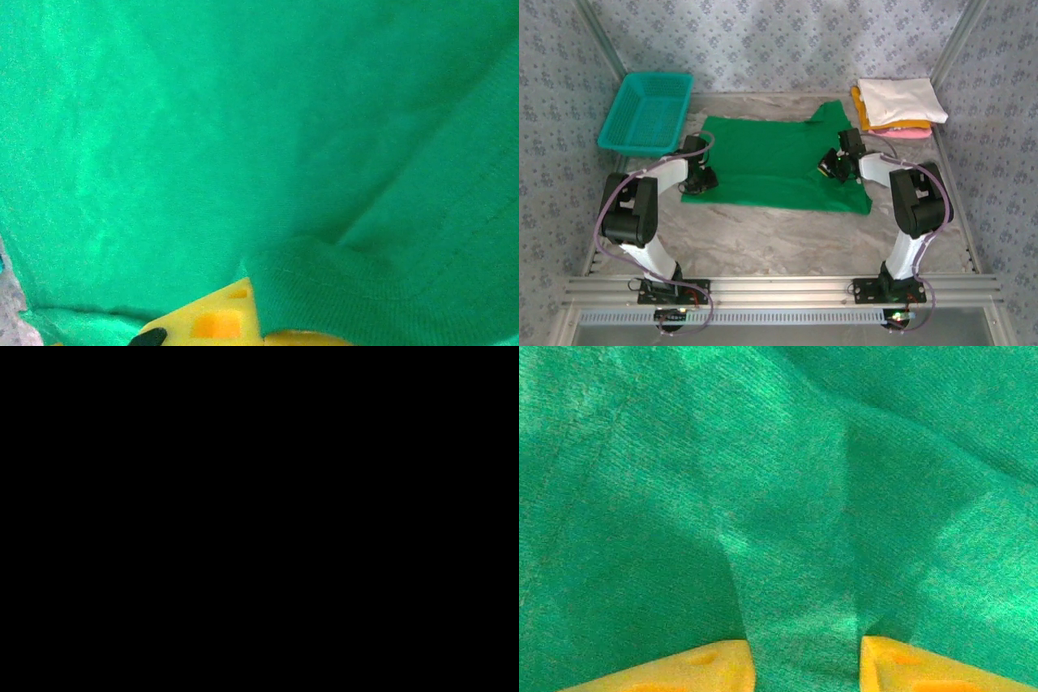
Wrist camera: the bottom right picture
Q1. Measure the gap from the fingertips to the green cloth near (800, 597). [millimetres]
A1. 17 mm

